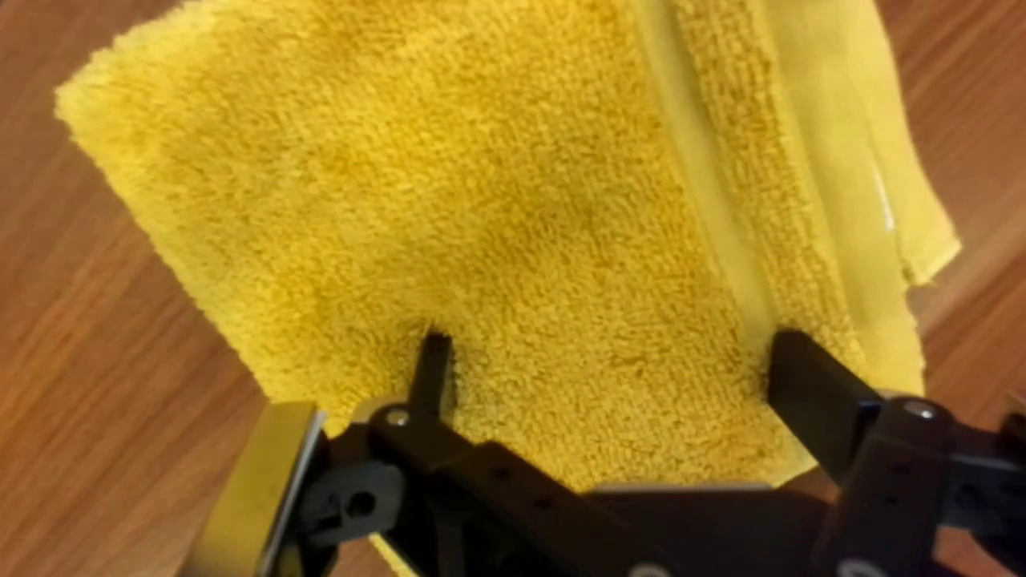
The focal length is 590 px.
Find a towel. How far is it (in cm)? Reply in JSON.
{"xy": [482, 200], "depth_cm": 15.0}
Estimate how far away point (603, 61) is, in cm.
14.3
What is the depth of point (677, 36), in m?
0.140
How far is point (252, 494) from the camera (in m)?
0.092
